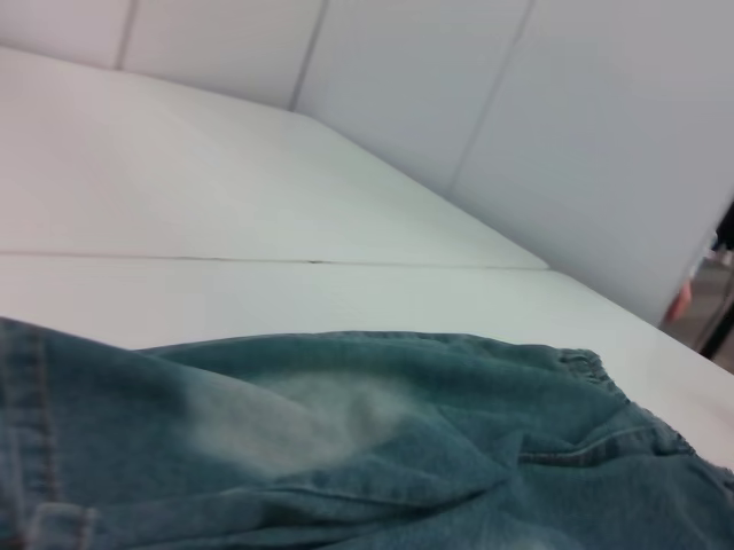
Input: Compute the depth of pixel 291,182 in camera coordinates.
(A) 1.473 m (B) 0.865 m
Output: B
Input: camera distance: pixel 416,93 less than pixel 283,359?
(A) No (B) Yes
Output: A
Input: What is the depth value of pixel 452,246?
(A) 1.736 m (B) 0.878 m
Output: B
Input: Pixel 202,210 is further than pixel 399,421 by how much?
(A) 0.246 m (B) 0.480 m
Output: A
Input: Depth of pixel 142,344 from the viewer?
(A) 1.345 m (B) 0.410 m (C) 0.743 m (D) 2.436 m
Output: B
